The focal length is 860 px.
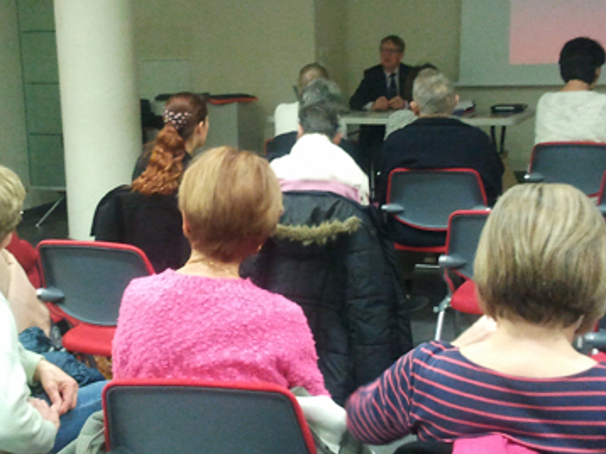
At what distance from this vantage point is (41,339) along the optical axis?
2274 mm

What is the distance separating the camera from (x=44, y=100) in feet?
21.9

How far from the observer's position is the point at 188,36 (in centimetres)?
749

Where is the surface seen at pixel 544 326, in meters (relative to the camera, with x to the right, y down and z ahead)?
(0.35, 0.15, 1.30)

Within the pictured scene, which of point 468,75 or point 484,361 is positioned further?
point 468,75

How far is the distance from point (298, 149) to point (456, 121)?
4.46 ft

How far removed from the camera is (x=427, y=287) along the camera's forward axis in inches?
186

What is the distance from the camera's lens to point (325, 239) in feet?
7.51

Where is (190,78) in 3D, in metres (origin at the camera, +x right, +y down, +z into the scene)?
(-0.97, -1.27, 7.30)

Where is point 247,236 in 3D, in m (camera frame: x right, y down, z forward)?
(-0.11, 0.02, 1.74)

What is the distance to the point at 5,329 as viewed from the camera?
1696 millimetres

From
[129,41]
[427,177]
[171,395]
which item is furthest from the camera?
[129,41]

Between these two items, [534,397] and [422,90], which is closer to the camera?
[534,397]

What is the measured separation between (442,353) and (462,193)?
2443 millimetres

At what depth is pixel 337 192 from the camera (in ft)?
8.10

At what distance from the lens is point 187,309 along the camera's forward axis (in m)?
1.58

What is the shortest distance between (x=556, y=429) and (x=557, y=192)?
35 centimetres

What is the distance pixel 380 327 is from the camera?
2356mm

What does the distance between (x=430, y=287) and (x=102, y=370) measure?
2.29 metres

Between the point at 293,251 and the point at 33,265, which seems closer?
the point at 293,251

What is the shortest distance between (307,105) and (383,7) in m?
4.62

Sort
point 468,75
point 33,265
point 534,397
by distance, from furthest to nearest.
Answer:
point 468,75 → point 33,265 → point 534,397

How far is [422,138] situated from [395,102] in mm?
2488
